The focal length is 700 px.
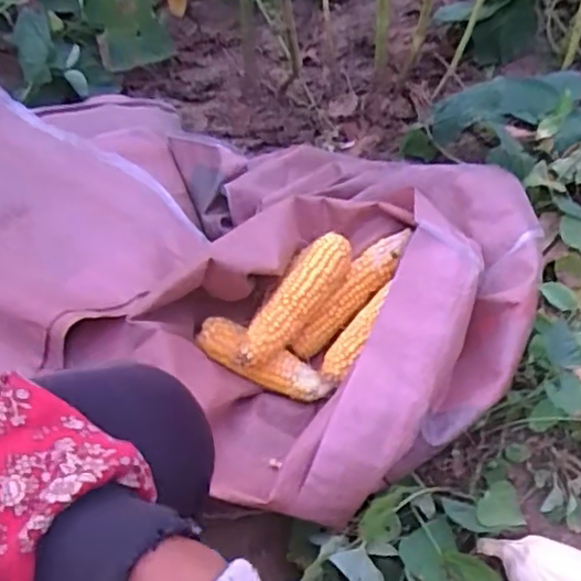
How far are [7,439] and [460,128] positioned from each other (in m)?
0.941

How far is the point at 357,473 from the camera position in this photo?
62.8cm

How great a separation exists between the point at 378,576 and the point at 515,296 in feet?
1.089

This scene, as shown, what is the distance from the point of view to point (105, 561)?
27.8 cm

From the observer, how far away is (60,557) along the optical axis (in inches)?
11.19

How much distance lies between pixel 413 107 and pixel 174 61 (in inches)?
17.47

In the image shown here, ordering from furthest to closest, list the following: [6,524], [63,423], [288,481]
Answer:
[288,481]
[63,423]
[6,524]

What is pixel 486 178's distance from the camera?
34.96 inches

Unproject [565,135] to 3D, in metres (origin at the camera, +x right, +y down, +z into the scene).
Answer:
(0.399, -0.223, 1.026)

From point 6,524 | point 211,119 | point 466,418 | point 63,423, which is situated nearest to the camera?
point 6,524

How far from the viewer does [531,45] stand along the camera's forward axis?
136.6cm

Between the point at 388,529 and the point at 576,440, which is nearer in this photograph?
the point at 388,529

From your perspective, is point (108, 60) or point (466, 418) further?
point (108, 60)

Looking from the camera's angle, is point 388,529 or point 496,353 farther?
point 496,353

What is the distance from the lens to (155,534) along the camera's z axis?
0.285 meters

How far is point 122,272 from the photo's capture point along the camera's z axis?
818 mm

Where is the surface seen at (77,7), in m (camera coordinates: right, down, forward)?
(-0.362, -0.478, 1.270)

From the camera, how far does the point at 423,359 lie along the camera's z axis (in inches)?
26.50

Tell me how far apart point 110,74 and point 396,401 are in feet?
2.926

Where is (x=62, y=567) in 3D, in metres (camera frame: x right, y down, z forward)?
(-0.096, 0.117, 0.286)

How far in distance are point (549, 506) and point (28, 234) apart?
690mm

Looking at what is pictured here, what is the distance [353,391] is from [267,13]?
0.802m

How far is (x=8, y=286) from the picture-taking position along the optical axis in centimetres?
77.4
